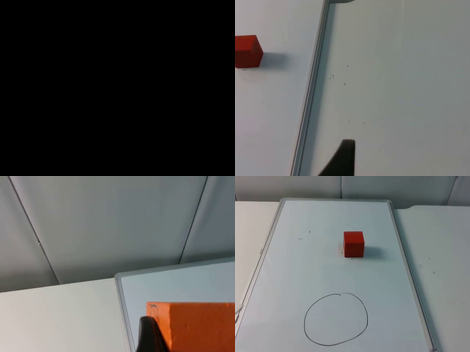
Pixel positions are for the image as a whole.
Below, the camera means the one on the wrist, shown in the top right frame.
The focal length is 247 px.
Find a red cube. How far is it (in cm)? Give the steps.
Location: (248, 50)
Endpoints: (249, 35), (249, 67)
Span in pixels = 67 - 35 = 32 px
Real span: about 6.8 cm
Distance = focal length * real span / span in pixels = 247 * 6.8 / 32 = 52.5 cm
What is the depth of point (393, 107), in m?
0.469
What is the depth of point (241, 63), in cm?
52.9
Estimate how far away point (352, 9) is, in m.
0.689
